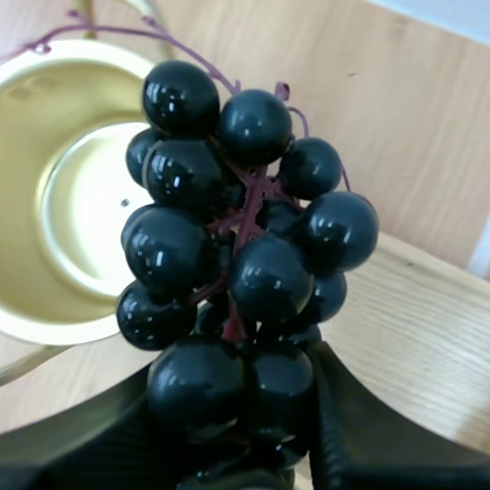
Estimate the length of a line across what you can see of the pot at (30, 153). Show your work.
True size ~ 16.8 cm
Edge pixels: (61, 41), (61, 350)
Size in the image = 350 - 41 = 309 px
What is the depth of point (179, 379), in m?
0.080
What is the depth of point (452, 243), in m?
0.261
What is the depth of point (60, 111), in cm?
24.6
